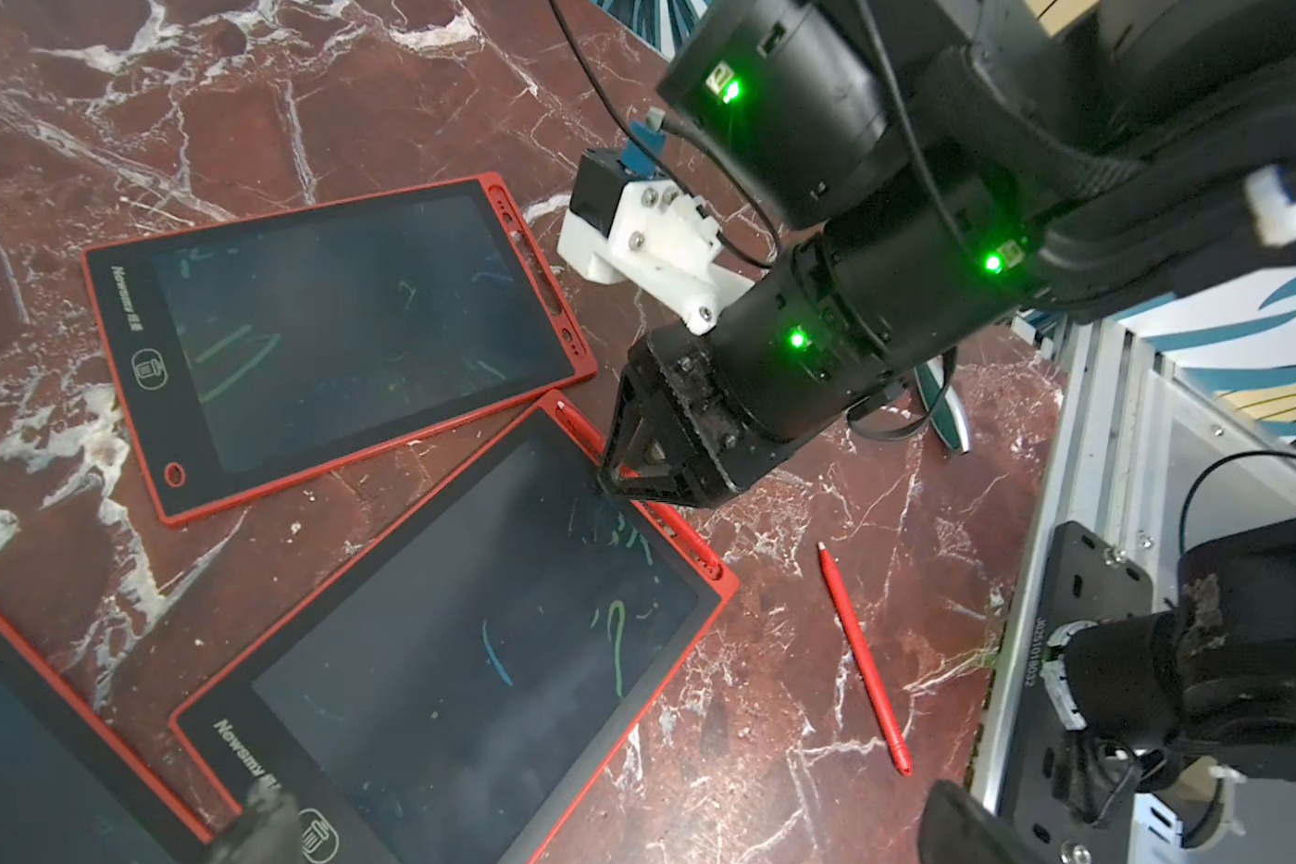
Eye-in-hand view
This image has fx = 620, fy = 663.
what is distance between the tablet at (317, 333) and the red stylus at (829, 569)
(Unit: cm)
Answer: I get 30.4cm.
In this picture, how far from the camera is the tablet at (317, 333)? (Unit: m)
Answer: Approximately 0.324m.
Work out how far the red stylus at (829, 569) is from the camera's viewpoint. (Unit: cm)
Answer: 35.6cm or so.
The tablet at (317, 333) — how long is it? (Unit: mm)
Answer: Somewhere around 224mm.
